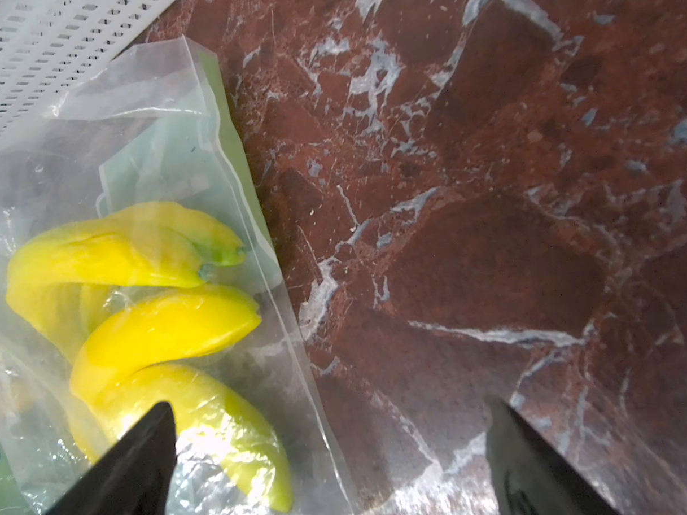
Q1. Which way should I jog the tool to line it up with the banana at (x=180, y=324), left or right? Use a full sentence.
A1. To line up with the banana at (x=180, y=324), the gripper must shift left.

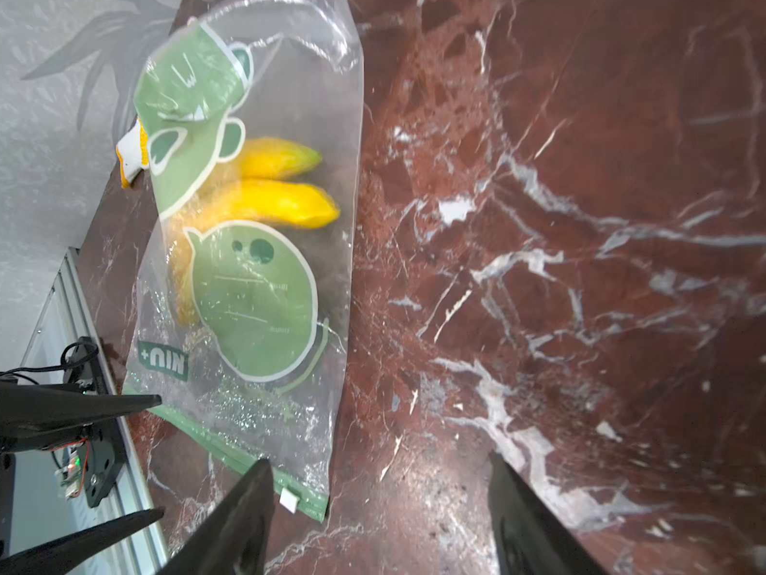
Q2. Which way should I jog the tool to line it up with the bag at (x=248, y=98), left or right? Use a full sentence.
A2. To line up with the bag, the gripper must shift left.

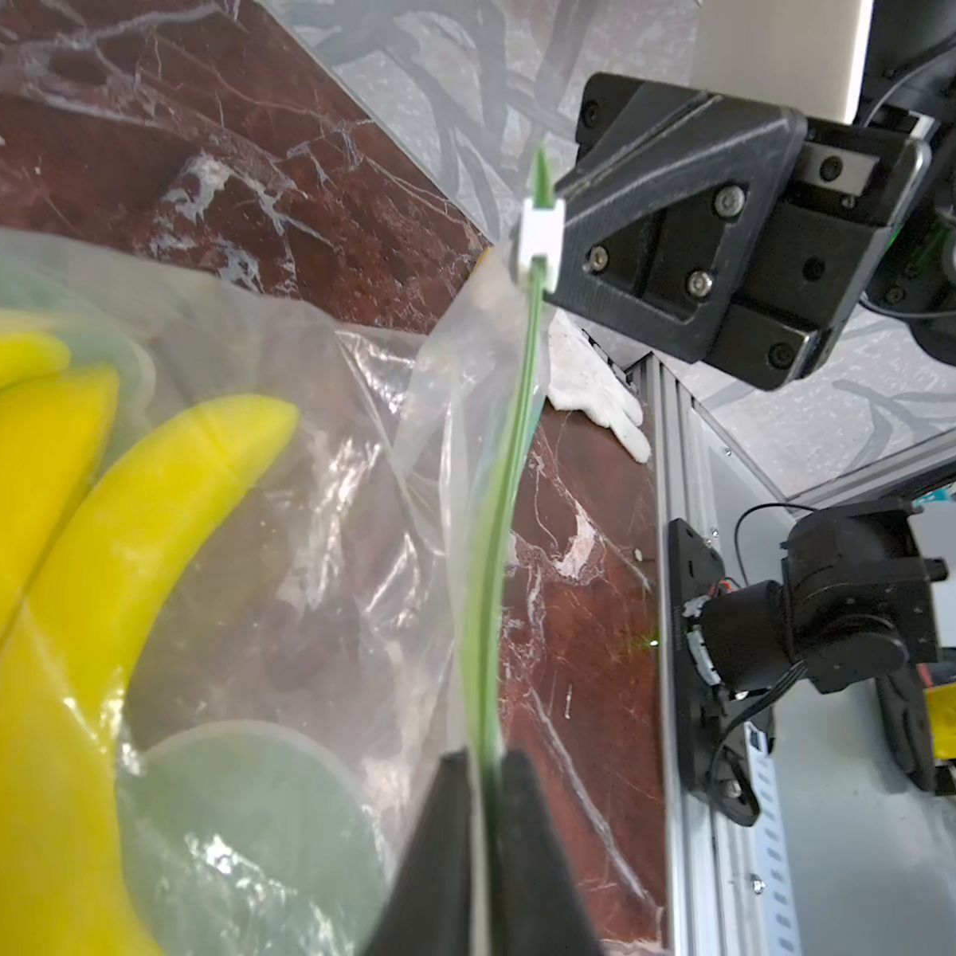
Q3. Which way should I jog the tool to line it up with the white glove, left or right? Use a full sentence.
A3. To line up with the white glove, the gripper must shift right.

